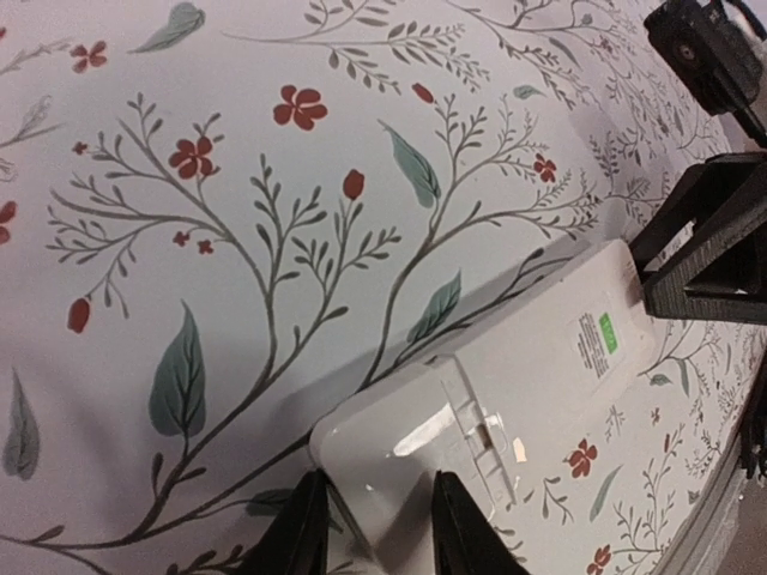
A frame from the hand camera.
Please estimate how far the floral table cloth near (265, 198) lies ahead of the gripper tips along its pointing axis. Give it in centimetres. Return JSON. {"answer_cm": 4.3}
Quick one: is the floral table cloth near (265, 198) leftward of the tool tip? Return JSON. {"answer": true}
